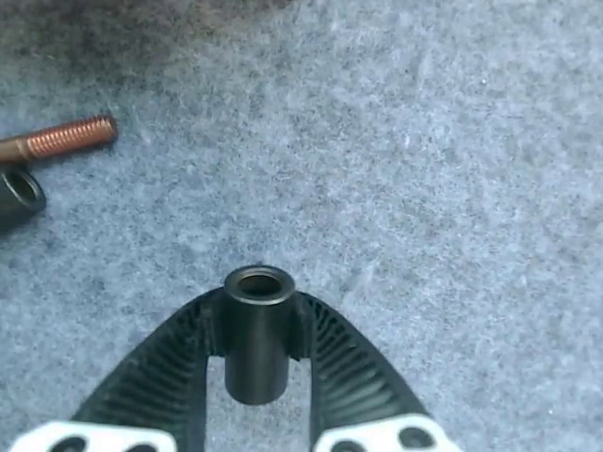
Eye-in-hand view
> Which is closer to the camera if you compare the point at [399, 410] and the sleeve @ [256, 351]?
point at [399, 410]
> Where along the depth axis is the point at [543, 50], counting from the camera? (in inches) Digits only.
5.7
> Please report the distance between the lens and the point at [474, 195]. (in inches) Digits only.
5.8
